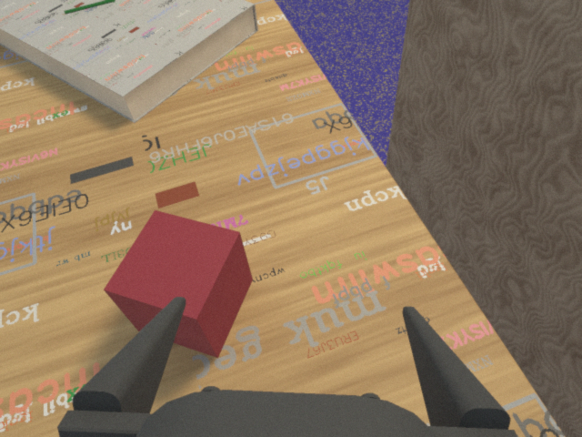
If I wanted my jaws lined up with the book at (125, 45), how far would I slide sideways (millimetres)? Left: 161 millimetres.
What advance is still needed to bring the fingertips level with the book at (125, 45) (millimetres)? 303 millimetres.
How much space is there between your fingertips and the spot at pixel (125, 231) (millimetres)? 204 millimetres.
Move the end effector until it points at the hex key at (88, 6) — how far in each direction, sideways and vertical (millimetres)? Left: 216 millimetres and up: 116 millimetres.
